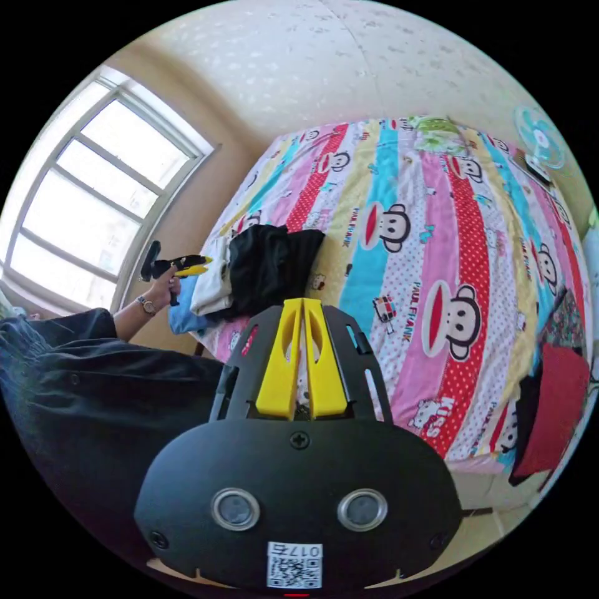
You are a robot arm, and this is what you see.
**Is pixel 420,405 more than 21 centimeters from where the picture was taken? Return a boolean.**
true

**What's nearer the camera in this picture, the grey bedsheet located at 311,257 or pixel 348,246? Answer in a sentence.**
I can't spot any grey bedsheet.

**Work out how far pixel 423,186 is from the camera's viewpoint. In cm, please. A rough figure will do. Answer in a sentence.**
I'd say 43 centimeters.

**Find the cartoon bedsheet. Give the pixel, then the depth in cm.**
437,249, 37 centimeters

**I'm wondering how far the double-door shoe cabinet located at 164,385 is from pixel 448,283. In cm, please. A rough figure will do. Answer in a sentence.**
I don't see any double-door shoe cabinet in this image.

